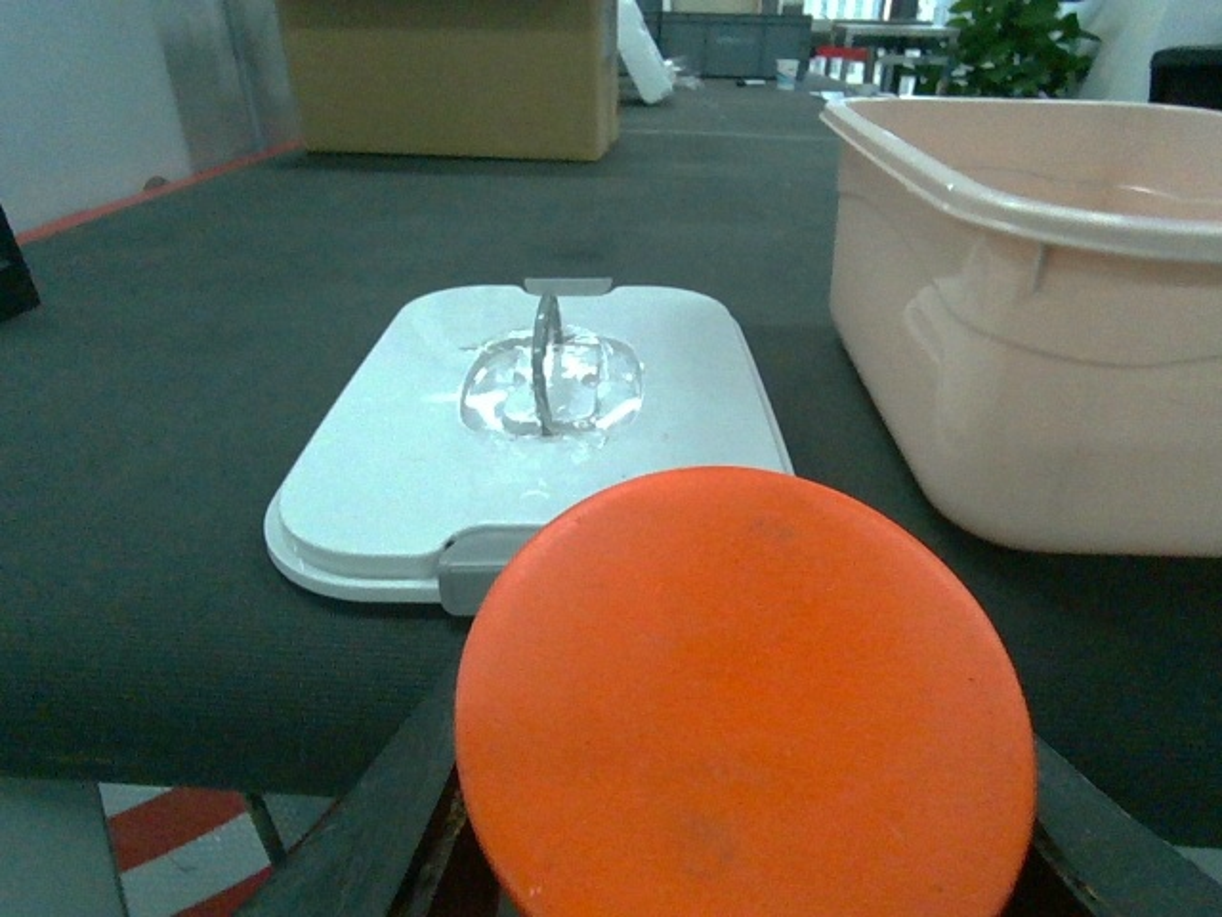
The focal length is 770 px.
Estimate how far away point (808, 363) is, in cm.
50.6
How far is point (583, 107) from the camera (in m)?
1.085
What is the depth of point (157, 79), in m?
0.963
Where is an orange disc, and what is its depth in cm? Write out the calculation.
Pixel: (745, 700)
Endpoints: (457, 691), (1022, 691)
Span in pixels = 1022 - 457 = 565 px
True span ~ 4.8 cm
Distance from the camera = focal length * true span / span in pixels = 770 * 4.8 / 565 = 6.5 cm
